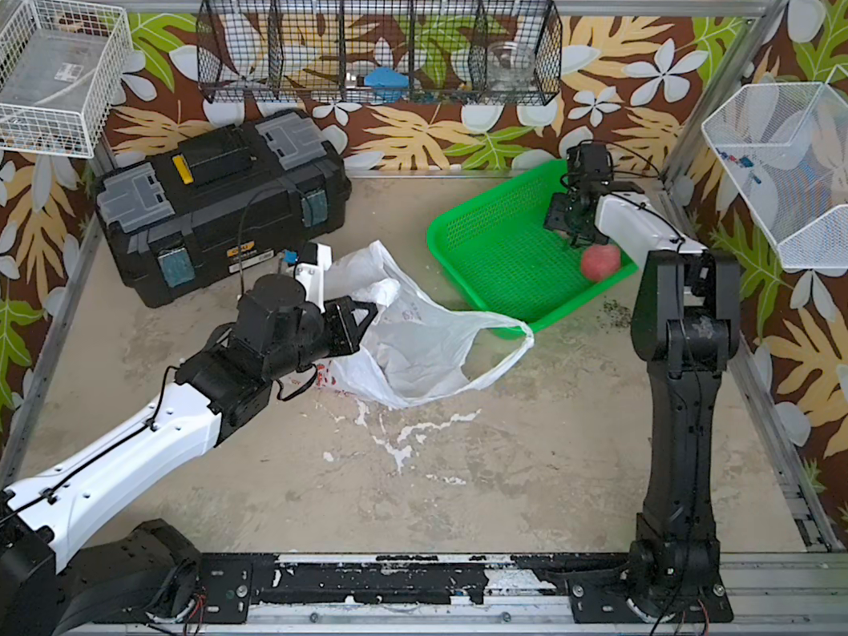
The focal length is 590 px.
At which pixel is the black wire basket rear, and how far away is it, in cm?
(315, 38), 99.5 cm
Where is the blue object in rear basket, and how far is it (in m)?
(387, 83), 0.961 m
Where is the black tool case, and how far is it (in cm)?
(176, 224), 92.0 cm
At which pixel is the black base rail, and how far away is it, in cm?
(591, 589), 75.7 cm
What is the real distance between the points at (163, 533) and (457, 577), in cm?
38.2
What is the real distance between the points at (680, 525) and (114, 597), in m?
0.602
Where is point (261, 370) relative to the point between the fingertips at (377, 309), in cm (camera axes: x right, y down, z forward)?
-12.5, 4.0, -17.6
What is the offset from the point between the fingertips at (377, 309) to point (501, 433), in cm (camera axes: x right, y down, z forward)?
19.1, 20.2, 10.3
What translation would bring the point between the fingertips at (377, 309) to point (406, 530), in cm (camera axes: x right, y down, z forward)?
4.1, 30.8, 2.2
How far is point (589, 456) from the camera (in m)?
0.875
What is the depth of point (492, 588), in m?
0.765
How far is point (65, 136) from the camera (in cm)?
80.2
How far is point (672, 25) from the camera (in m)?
1.005
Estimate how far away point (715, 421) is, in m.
0.649
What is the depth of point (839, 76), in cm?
82.0
